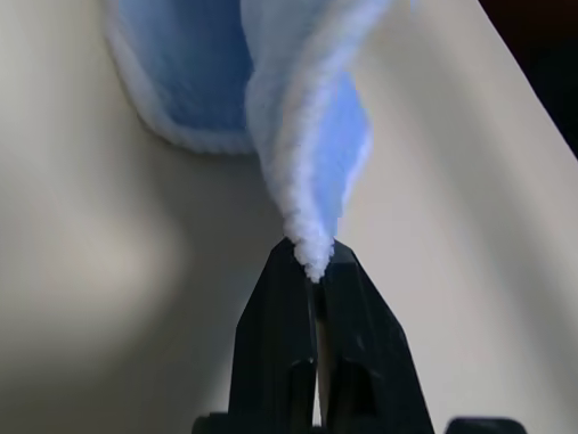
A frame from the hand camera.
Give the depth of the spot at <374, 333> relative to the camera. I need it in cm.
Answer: 8.6 centimetres
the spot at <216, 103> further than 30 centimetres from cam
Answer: Nope
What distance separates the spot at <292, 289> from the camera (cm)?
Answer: 9.6 centimetres
